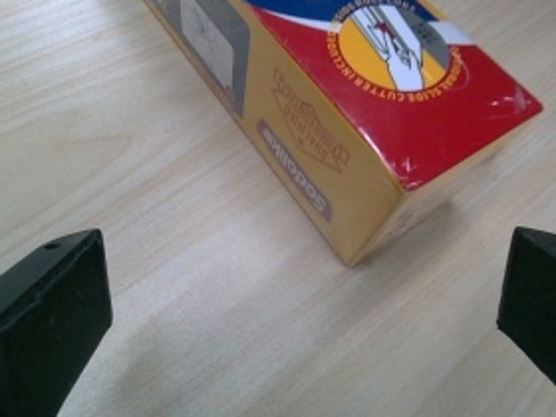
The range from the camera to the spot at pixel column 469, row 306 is 5.7 inches.
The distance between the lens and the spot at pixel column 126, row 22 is 7.1 inches.
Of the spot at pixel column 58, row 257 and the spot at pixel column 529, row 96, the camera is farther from the spot at pixel column 529, row 96.
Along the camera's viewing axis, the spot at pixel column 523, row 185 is 6.8 inches out.
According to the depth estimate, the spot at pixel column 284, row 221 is 5.8 inches from the camera.
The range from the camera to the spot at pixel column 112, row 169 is 5.8 inches.
